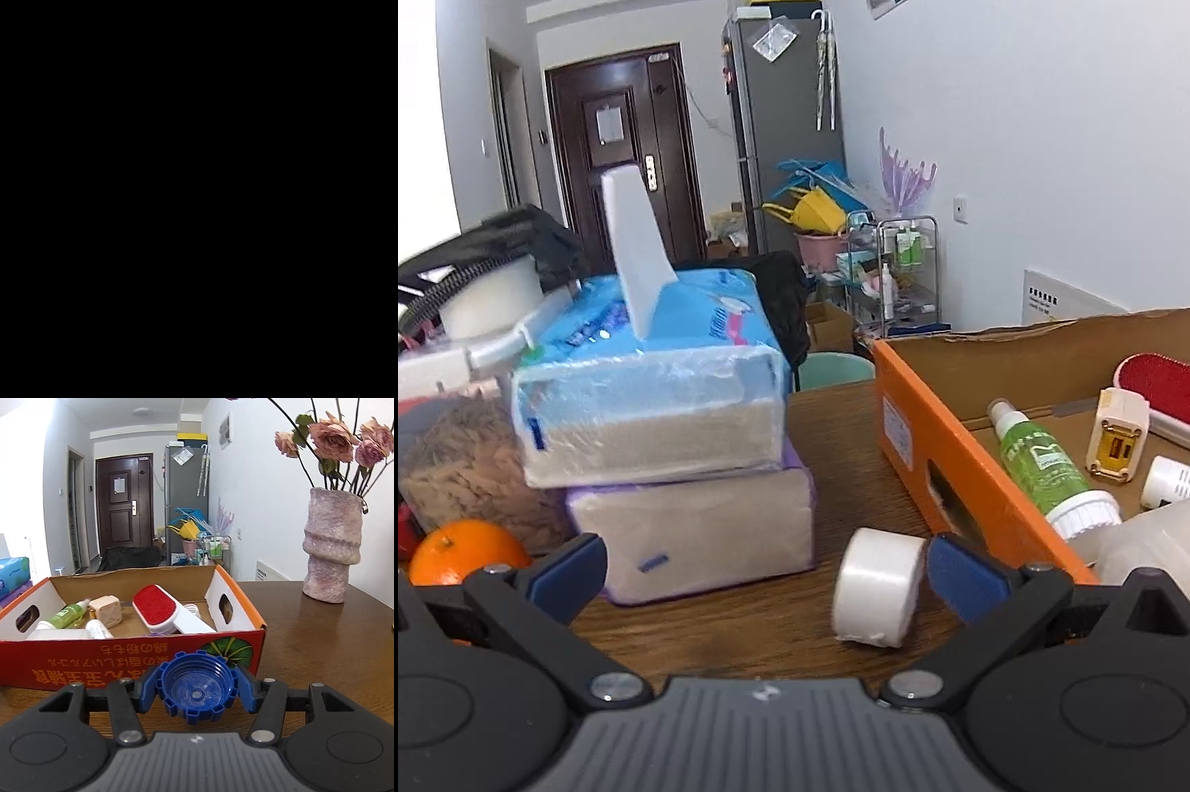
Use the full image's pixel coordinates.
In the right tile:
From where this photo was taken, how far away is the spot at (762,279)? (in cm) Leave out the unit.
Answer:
146.9
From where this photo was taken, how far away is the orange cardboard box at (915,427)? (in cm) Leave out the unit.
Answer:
23.5
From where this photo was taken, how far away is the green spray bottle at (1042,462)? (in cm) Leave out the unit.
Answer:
22.9
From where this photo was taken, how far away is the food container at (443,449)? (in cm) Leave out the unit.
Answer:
20.5
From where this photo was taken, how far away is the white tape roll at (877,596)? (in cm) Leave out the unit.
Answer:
16.7
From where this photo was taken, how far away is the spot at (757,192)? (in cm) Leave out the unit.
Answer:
261.1
